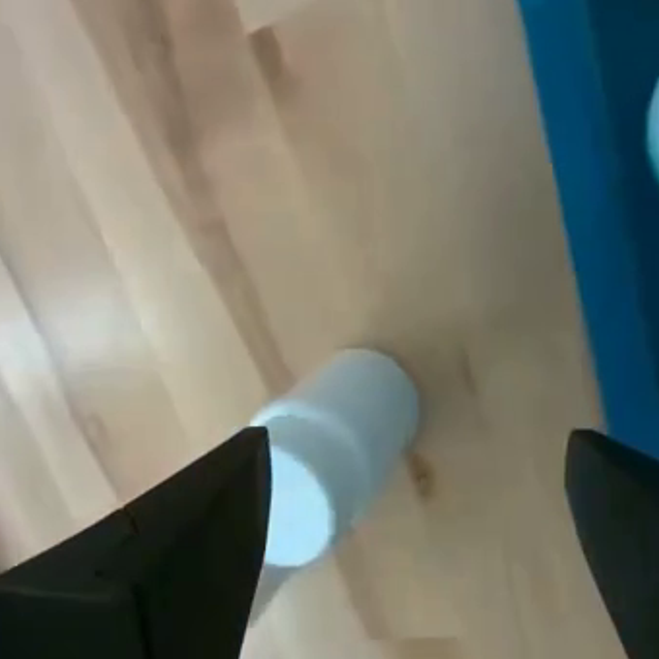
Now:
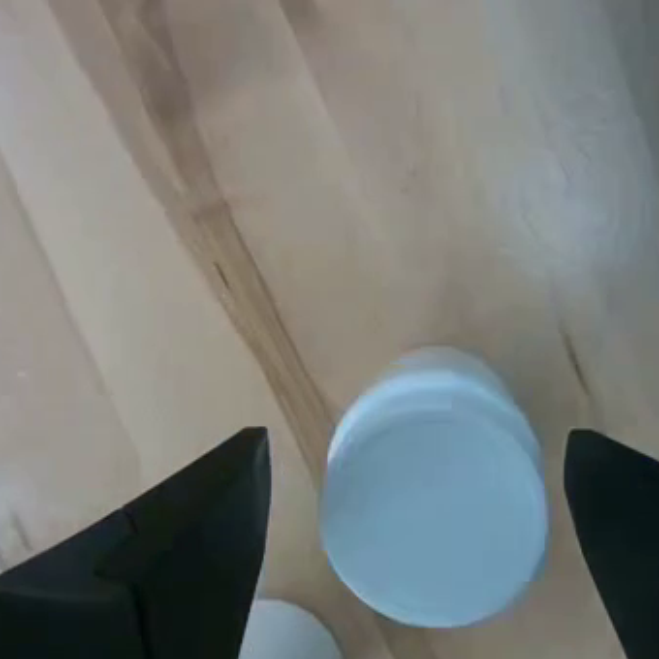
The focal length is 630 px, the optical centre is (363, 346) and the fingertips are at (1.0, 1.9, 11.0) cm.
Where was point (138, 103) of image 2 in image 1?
[160, 138]
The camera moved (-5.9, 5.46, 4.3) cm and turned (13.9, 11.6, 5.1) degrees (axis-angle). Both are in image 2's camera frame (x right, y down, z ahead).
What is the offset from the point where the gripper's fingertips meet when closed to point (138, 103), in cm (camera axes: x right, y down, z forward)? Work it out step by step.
Same point in image 1: (160, 138)
Lens distortion: small
With the camera's turn undone = (160, 138) rotated by (-13.9, -11.6, -5.1) degrees = (9, 312)
Parallax in y = 312 - 103 = 209 px
Pixels from centre = 312 - 346 = -34 px
Depth = (focal length · move down - pixels from centre · move ahead) / parallax = (630 · 5.46 - (-34) · 4.3) / 209 = (3439.8 - (-146.2)) / 209 = 3586 / 209 = 17.2 cm
Right of the camera = (x - centre x) · depth / focal length = (138 - 363) · 17.2 / 630 = -6.1 cm
Down from the camera = (y - centre y) · depth / focal length = (103 - 346) · 17.2 / 630 = -6.6 cm
From the fingertips = (right, down, depth) - fingertips = (-6.1, -6.6, 17.2) - (1.0, 1.9, 11.0) = (-7.1, -8.5, 6.2) cm
If I closed now, would that point be between the fingertips? no
